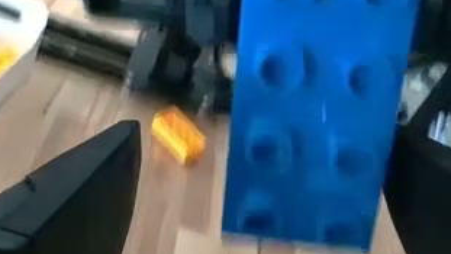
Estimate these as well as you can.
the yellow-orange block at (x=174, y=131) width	44 mm
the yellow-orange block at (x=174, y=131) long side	73 mm
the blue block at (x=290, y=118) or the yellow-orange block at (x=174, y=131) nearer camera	the blue block
